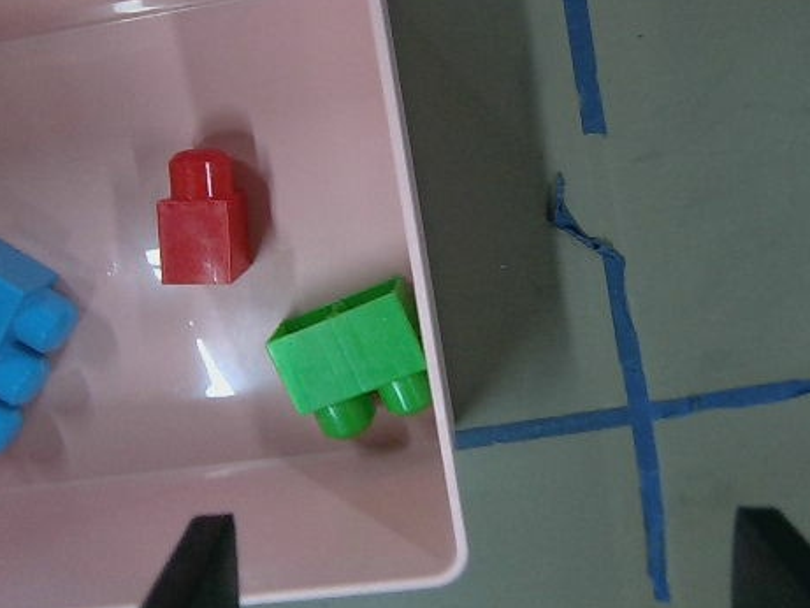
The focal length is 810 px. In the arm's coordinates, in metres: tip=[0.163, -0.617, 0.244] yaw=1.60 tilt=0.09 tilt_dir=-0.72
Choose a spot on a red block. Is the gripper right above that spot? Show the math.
Red block: pixel (202, 217)
Where the gripper would land: (475, 272)
Gap right in the picture: about -0.118 m
Gap up in the picture: about 0.036 m
Picture right, in the arm's axes = (cos(yaw), sin(yaw)) = (cos(1.60), sin(1.60)) = (-0.029, 1.000)
Picture up, in the arm's axes = (-sin(yaw), cos(yaw)) = (-1.000, -0.029)
Move = gap right * picture right + gap up * picture up = -0.118 * (-0.029, 1.000) + 0.036 * (-1.000, -0.029) = (-0.033, -0.119) m
New position = tip + move = (0.163, -0.617) + (-0.033, -0.119) = (0.130, -0.736) m
Length of the move = sqrt((-0.033)^2 + (-0.119)^2) = 0.123 m
Lined up (within 0.02 m)? 0.123 >= 0.02, so no
